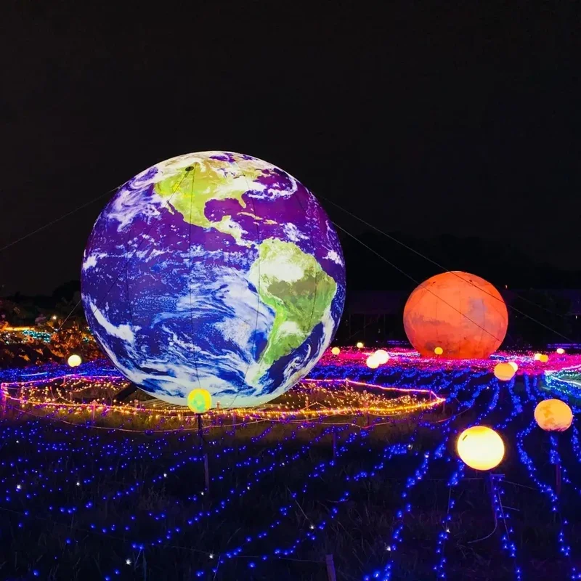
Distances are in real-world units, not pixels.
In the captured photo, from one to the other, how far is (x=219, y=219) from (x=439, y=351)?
13.4 metres

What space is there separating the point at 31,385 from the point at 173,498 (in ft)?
26.4

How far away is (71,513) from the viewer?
6117 mm

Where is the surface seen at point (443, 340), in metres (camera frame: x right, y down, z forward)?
(4.36, 1.44, 19.97)

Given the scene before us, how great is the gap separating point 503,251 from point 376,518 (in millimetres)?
59342

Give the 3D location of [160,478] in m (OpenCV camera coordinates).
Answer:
(-1.34, 1.94, 7.25)

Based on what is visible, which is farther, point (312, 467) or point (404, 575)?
point (312, 467)

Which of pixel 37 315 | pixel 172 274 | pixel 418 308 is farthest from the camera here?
pixel 37 315

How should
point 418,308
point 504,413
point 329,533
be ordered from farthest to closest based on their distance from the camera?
point 418,308 > point 504,413 > point 329,533

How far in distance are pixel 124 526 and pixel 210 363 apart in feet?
8.68

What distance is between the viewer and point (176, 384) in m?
8.50

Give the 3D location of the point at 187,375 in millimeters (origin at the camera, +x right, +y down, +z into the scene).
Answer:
(-1217, 1011, 8297)

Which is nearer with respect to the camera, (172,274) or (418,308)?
(172,274)

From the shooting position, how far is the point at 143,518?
6016 millimetres

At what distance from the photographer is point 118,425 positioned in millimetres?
9750

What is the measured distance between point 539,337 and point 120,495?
1121 inches

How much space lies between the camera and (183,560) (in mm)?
5160

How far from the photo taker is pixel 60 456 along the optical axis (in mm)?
8148

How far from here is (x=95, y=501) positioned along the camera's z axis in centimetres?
645

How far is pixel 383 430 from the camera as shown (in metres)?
9.44

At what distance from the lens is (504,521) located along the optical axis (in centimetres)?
585

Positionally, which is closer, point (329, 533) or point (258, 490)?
point (329, 533)

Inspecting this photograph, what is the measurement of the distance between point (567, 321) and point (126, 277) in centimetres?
2981
